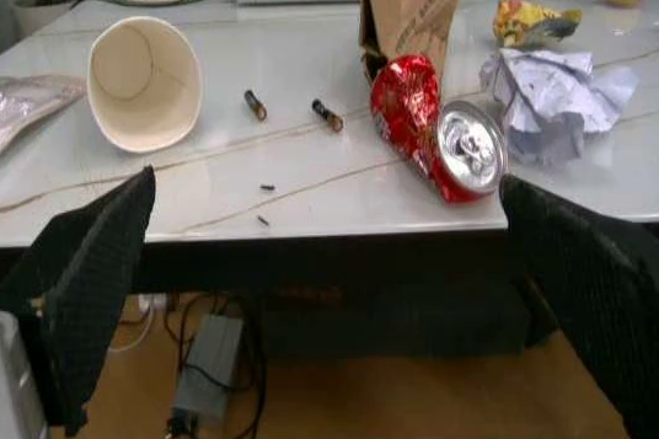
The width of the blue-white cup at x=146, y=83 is 9.0 centimeters.
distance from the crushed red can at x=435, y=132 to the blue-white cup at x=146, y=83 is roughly 24.2 centimeters
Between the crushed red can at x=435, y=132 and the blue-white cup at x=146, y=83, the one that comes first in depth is the crushed red can.
